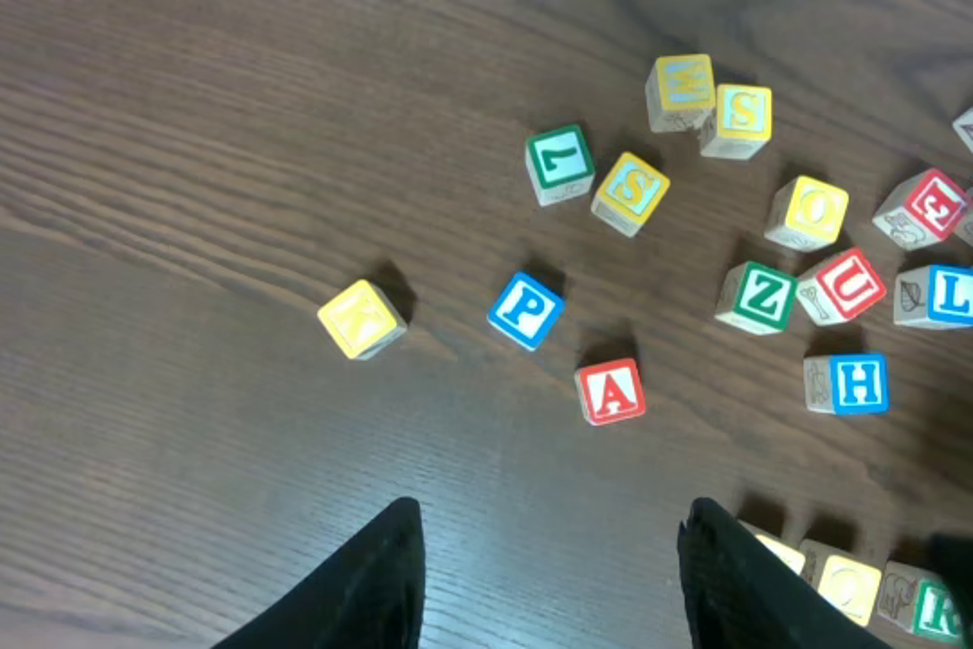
<question>Determine if the yellow-topped cube at [678, 89] is positioned left of the end effector.</question>
<answer>no</answer>
<question>How far forward must the end effector still travel before its fingertips draw level with the yellow-topped cube at [678, 89]?</question>
<answer>268mm</answer>
<question>how far in front of the tool tip is the yellow cube at [361, 321], along the approach</question>
<answer>197mm</answer>
<question>Give the horizontal offset in the image from the fingertips to the yellow cube at [361, 321].</question>
<answer>left by 95mm</answer>
